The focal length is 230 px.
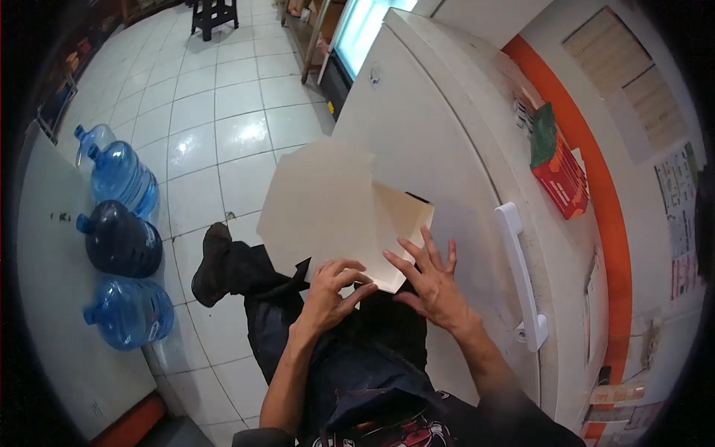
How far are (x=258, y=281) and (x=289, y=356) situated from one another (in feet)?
0.647

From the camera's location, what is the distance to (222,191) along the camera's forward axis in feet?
3.020

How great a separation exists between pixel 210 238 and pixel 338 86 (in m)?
0.942

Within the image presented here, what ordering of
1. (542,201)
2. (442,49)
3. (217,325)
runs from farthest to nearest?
(217,325), (442,49), (542,201)

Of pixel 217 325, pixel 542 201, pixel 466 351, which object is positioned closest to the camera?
pixel 466 351

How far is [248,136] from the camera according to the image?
1.029m

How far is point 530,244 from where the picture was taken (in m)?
0.319

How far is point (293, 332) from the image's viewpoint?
1.075 ft

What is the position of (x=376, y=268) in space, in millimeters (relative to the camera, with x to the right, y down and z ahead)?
(27, 90, 450)

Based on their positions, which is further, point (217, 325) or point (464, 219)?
point (217, 325)

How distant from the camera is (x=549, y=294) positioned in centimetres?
29.4

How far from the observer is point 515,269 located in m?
0.312

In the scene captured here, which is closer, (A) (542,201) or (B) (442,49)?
(A) (542,201)

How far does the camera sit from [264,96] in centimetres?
112.9

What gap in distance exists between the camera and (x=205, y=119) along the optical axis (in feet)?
3.133

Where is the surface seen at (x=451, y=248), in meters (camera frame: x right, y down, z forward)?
(0.148, 0.042, 0.362)

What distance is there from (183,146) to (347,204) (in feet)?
3.549

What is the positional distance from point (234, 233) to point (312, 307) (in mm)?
716

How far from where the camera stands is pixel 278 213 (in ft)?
1.356

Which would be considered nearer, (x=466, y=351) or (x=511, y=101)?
(x=466, y=351)

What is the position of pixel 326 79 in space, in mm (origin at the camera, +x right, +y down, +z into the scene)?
(-201, -802, 1073)

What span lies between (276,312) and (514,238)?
0.465 meters

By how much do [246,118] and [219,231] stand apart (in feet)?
2.784
